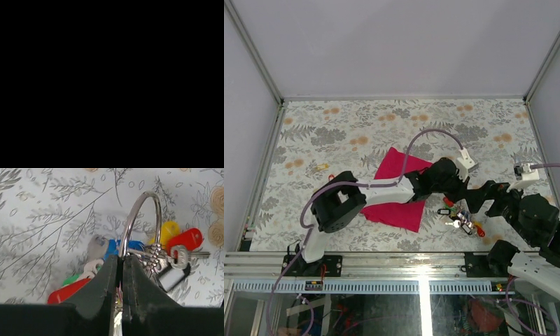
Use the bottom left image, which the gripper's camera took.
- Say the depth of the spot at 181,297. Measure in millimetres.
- 262 mm
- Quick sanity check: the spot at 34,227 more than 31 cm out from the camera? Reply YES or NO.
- NO
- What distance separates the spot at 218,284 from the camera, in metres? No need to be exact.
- 0.27 m
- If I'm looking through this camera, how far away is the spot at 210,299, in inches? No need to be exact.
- 11 in
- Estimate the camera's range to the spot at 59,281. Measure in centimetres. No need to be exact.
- 23 cm
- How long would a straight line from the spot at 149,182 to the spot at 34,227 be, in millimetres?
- 126 mm
